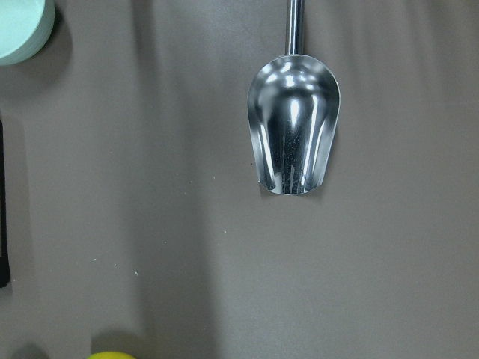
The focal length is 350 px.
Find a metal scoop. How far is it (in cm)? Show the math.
Location: (293, 127)
Opposite edges: (248, 97), (340, 97)
Apparent size = 340 - 248 = 92 px
True size: about 9.5 cm
Distance = focal length * true size / apparent size = 350 * 9.5 / 92 = 36.1 cm
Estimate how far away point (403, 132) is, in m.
0.389
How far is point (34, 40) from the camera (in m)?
0.379
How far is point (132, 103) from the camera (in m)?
0.410
